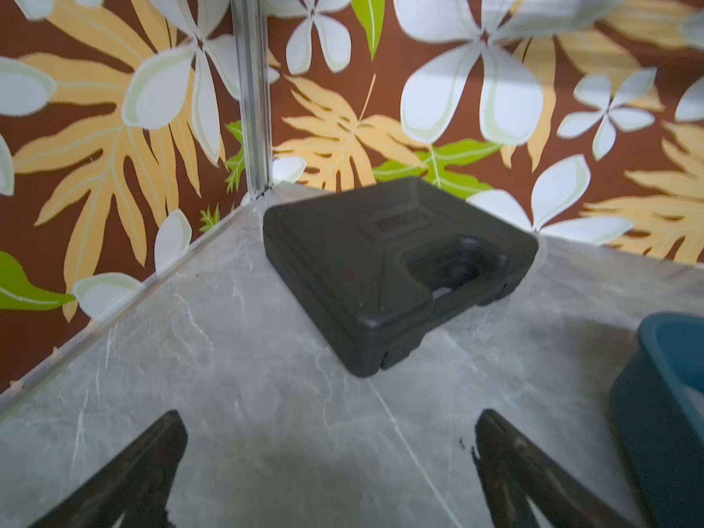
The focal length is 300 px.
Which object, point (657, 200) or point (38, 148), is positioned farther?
point (657, 200)

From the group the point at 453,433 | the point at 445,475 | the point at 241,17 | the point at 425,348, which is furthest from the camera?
the point at 241,17

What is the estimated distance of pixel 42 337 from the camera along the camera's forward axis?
24.8cm

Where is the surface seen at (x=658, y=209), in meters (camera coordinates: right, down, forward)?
(0.418, -0.071, 0.440)

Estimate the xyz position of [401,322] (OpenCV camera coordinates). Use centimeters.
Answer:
(3.5, 3.9, 21.6)

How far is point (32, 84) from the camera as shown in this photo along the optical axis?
0.203 metres

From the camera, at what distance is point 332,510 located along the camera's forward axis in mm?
172

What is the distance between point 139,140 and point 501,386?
41.4 centimetres

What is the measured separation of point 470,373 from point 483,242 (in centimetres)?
11.7

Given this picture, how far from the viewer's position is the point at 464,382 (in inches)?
9.84

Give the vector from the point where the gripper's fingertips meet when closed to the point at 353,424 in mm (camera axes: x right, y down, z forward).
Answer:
(8, 57, 116)

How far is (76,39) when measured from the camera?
22.4 cm

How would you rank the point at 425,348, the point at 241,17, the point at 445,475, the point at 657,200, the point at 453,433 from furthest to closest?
the point at 657,200
the point at 241,17
the point at 425,348
the point at 453,433
the point at 445,475

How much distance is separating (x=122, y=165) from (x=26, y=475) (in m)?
0.252

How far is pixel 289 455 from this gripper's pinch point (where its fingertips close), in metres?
0.120

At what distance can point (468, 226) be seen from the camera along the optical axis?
1.034 feet

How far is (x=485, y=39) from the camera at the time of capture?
0.385 metres

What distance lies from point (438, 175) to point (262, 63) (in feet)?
1.045

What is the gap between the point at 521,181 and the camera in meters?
0.462

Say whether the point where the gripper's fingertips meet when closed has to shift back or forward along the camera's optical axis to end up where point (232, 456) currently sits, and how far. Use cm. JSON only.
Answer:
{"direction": "forward", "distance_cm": 8.9}

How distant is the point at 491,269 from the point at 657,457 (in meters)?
0.152

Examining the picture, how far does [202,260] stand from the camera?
1.078 feet

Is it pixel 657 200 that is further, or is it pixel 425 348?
pixel 657 200

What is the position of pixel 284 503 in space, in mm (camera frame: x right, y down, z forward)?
(-40, 131, 171)

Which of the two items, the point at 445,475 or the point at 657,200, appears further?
the point at 657,200

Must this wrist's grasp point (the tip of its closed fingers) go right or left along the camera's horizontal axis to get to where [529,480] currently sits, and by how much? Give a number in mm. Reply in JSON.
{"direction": "right", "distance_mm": 50}

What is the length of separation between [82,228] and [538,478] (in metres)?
0.363
